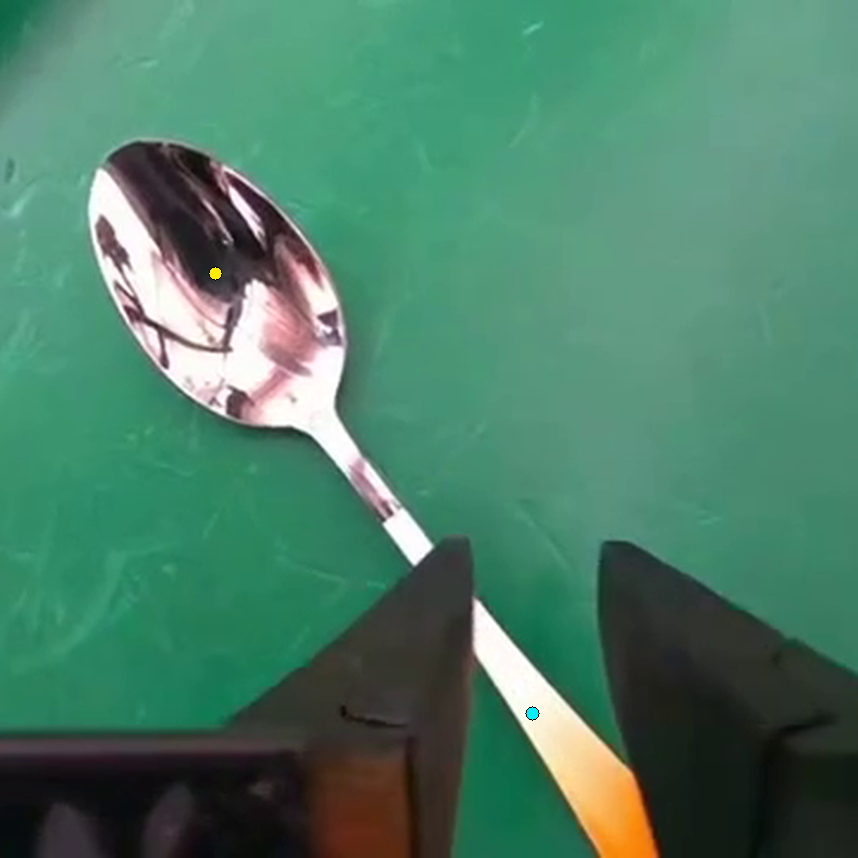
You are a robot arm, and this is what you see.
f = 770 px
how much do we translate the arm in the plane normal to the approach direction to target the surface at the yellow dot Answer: 0.053 m to the left and 0.037 m up.
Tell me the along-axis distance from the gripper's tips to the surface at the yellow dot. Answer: 0.036 m.
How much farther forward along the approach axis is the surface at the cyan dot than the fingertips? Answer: 0.007 m.
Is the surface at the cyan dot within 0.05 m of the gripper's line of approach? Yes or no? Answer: Yes.
